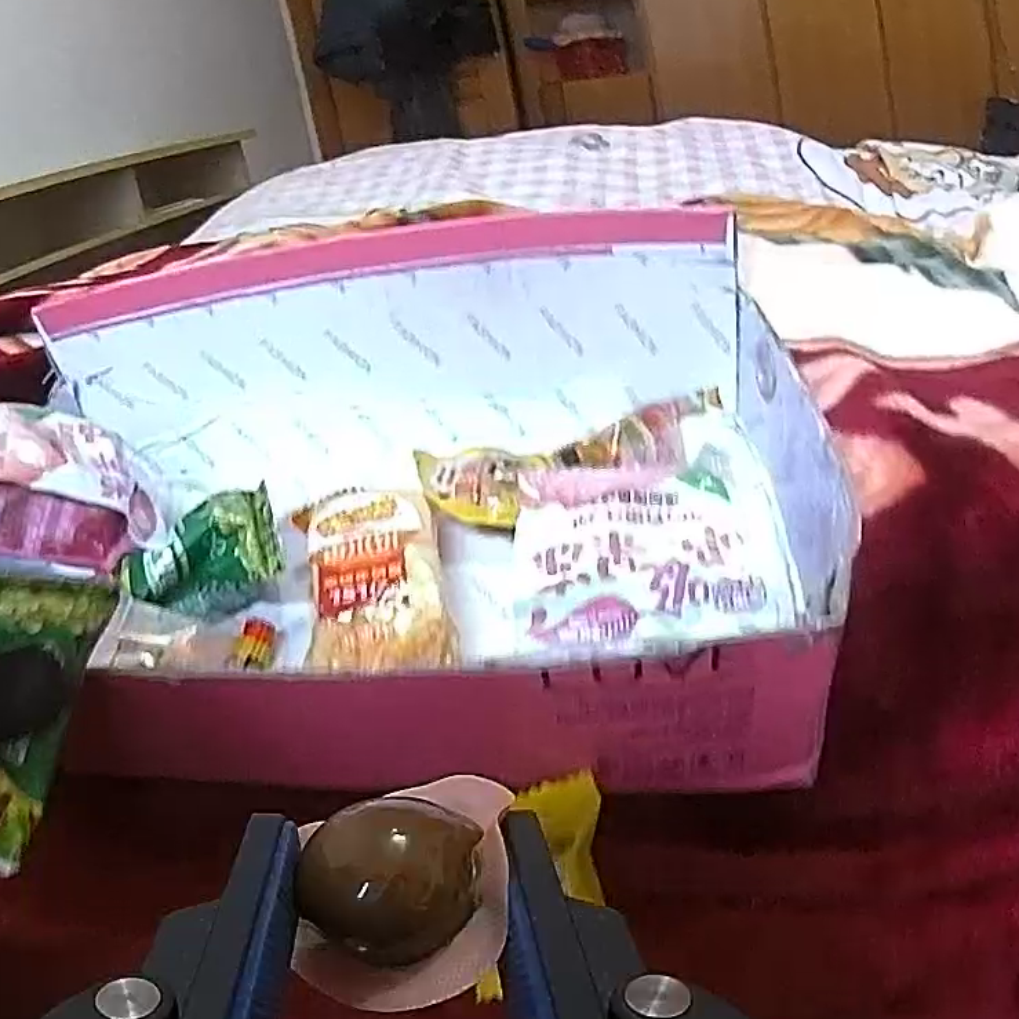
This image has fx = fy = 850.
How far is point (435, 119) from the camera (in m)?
2.923
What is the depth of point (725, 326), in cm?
26.3
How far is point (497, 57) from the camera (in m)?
2.731
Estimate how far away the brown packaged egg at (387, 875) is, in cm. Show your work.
Real size ≈ 2.4 cm
Edge pixels: (382, 967), (393, 796)
Size in pixels = √((393 − 382)² + (967 − 796)²) = 171 px
Distance from the camera = focal length × real size / size in pixels = 850 × 2.4 / 171 = 11.9 cm
